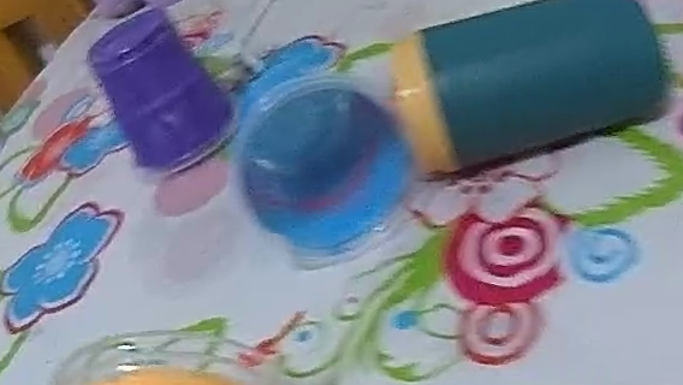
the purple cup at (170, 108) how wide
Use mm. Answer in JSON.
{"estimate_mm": 56}

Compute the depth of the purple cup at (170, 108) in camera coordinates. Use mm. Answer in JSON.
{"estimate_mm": 380}

